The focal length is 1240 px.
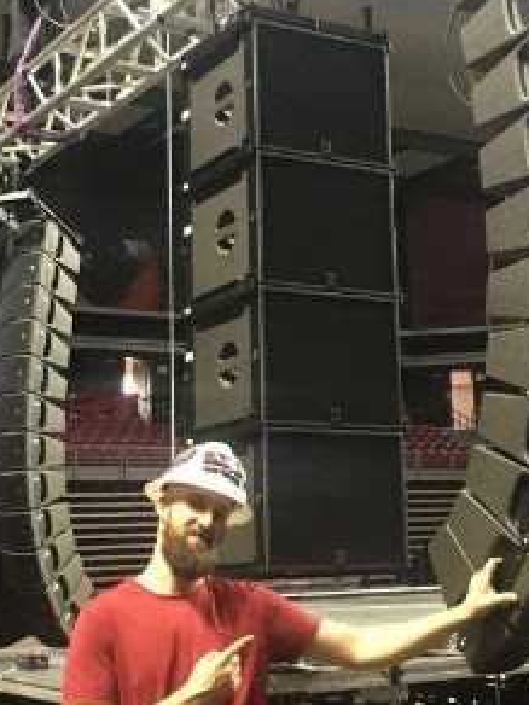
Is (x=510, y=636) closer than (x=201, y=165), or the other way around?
(x=510, y=636)

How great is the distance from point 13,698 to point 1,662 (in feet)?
0.50

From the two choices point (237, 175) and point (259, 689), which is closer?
point (259, 689)

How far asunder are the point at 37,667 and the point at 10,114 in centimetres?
355

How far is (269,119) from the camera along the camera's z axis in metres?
4.50

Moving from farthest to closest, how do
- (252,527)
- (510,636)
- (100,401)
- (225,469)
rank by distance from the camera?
(100,401) > (252,527) > (510,636) > (225,469)

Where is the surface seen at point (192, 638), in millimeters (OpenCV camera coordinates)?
(-117, 463, 2021)

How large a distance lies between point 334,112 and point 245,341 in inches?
40.1

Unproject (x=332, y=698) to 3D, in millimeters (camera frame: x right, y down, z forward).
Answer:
(267, 1362, 4914)

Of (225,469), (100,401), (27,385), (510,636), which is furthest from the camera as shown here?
(100,401)

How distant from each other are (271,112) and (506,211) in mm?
1875

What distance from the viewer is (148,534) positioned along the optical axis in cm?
1414

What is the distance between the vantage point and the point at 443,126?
16.1m

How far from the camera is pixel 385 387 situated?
460cm

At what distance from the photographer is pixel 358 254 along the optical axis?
15.2 ft

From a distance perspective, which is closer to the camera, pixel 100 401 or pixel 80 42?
pixel 80 42

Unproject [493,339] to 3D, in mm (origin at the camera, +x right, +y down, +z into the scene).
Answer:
(516, -30, 2781)

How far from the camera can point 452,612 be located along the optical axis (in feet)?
7.47

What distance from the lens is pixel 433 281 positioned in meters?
18.3

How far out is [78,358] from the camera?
1680 cm

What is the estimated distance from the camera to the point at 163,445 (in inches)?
599

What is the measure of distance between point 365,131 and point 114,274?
1182 cm

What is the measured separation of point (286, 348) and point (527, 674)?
1567 millimetres
